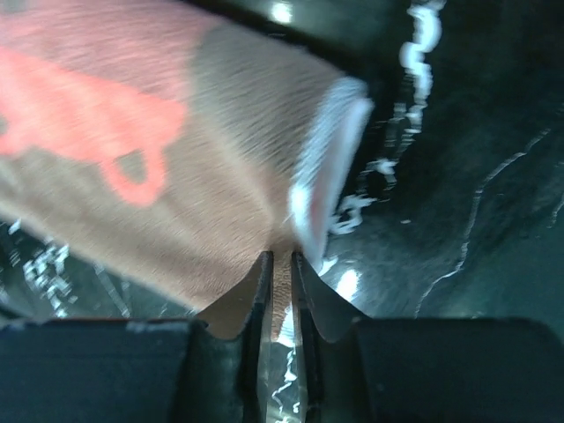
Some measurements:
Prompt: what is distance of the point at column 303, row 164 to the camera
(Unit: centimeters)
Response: 11.8 cm

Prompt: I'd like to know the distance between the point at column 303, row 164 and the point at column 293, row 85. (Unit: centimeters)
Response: 2.6 cm

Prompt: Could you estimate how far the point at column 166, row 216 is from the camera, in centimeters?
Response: 15.9 cm

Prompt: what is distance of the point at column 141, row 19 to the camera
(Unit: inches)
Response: 4.6 in

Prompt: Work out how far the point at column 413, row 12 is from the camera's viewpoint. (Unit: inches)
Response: 3.9 in

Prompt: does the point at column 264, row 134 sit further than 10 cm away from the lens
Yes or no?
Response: Yes

